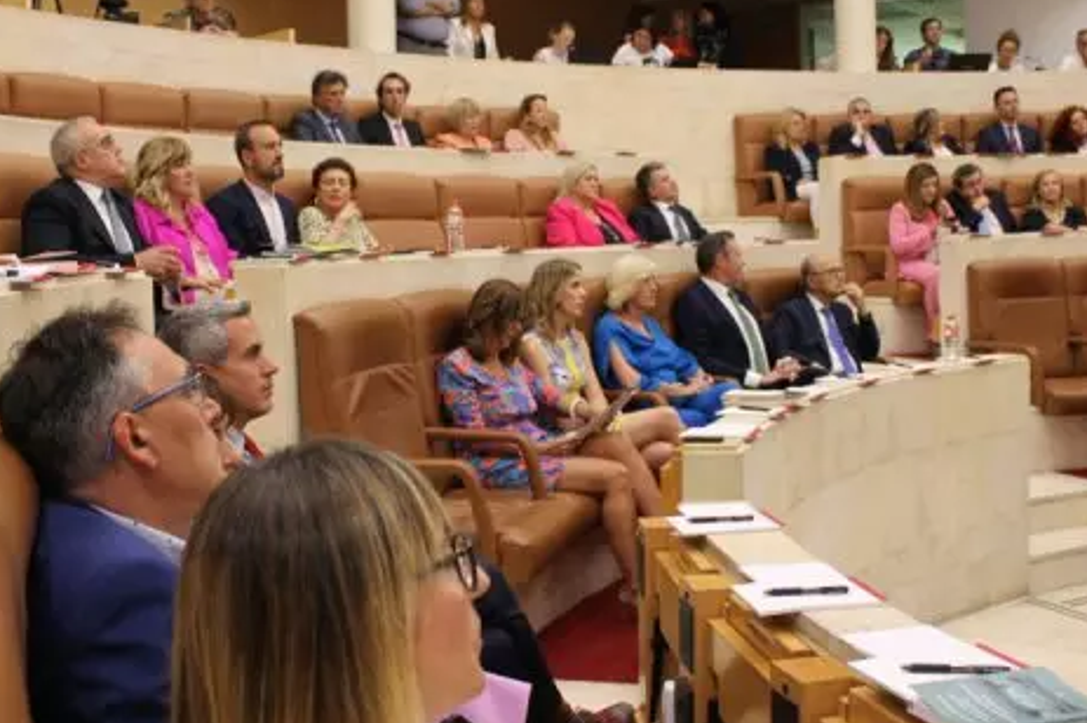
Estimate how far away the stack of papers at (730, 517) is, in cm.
217.0
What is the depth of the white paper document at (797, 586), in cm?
169.7
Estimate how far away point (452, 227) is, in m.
5.14
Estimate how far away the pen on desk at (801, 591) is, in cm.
169.0
